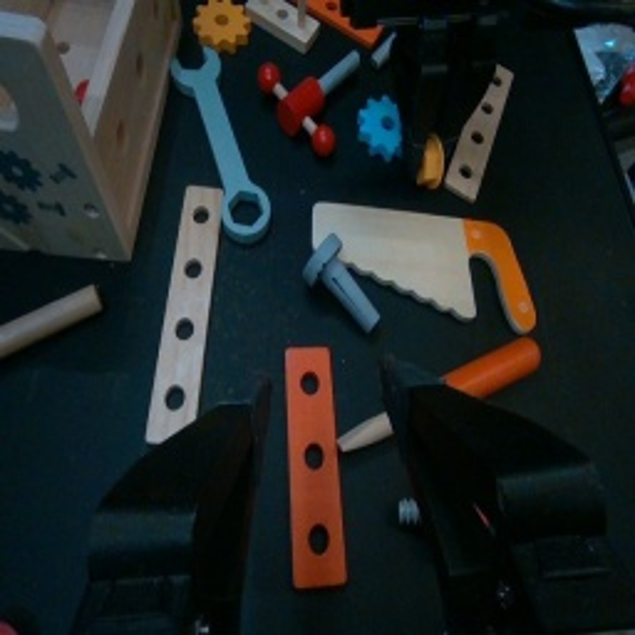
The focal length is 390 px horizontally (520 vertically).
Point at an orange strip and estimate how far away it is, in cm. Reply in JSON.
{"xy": [313, 470], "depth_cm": 24.0}
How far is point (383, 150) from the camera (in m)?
0.334
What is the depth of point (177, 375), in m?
0.251
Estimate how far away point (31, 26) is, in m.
0.167
